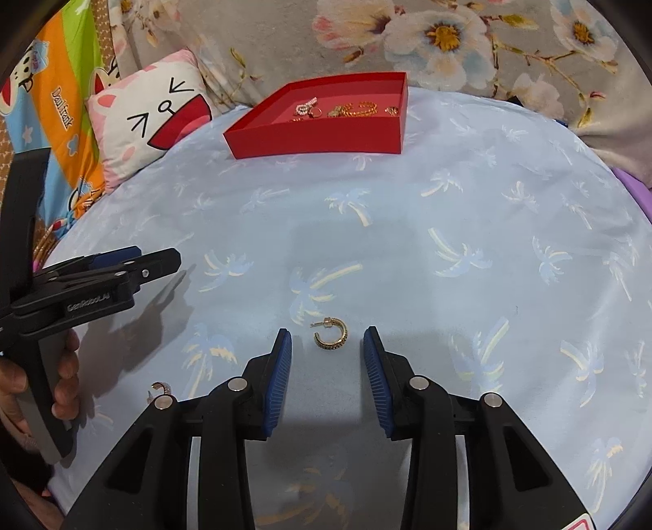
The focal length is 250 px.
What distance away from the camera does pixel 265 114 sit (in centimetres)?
36.8

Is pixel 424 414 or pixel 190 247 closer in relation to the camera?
pixel 424 414

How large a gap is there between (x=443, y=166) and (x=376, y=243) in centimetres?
13.8

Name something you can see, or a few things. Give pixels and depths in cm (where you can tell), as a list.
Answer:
- gold hoop earring [331, 333]
- red tray [318, 141]: 27.3 cm
- gold bracelet [361, 108]

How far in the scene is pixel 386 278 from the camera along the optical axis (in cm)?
15.2

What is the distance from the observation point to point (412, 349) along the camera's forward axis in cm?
12.0

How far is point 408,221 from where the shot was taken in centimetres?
18.2

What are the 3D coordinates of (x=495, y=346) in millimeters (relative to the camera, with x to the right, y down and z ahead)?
(90, 39, 109)

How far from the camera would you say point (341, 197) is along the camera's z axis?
0.707ft

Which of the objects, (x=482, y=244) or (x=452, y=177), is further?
(x=452, y=177)

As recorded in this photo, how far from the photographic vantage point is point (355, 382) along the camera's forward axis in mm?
114

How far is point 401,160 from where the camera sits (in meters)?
0.247

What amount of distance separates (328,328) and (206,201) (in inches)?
8.49

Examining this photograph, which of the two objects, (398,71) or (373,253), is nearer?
(373,253)

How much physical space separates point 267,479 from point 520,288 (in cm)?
18.0

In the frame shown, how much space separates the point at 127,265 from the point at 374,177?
21.9 cm

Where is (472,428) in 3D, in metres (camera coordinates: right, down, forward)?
(0.049, 0.052, 0.062)

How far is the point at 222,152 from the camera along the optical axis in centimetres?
36.9
